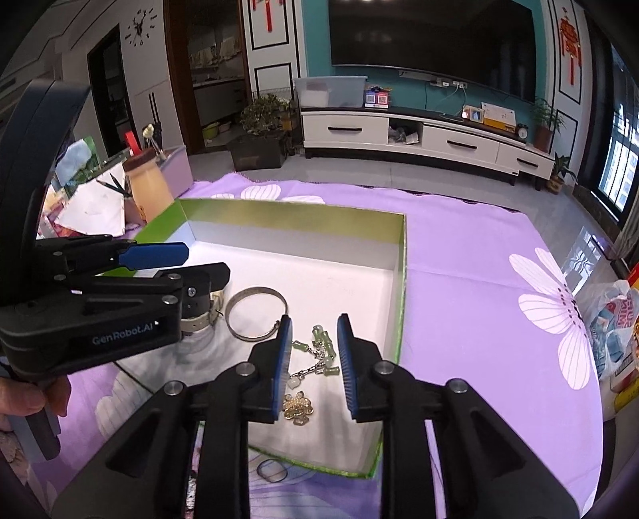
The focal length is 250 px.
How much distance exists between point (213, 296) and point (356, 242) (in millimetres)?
151

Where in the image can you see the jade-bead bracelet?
(315, 355)

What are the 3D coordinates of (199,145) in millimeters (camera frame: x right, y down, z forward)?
(-1319, -1291, 2342)

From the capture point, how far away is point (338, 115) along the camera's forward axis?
1.448 m

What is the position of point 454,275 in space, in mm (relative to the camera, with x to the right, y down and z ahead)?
(159, 18, 250)

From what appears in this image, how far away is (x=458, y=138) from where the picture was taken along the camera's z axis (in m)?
1.325

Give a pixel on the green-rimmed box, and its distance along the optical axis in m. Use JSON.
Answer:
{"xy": [403, 255], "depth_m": 0.175}

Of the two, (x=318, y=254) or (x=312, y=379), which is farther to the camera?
(x=318, y=254)

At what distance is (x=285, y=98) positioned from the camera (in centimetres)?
168.2

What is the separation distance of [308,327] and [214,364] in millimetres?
92

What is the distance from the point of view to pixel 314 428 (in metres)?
0.148

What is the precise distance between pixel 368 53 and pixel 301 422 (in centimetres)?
199.9

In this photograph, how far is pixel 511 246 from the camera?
0.278 metres

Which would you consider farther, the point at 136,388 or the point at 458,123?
the point at 458,123

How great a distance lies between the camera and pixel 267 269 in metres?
0.274

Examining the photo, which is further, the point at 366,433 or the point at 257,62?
the point at 257,62

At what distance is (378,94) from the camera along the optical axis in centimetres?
137.7

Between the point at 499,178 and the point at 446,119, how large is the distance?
63.8cm

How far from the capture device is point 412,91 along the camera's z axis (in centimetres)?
144.3
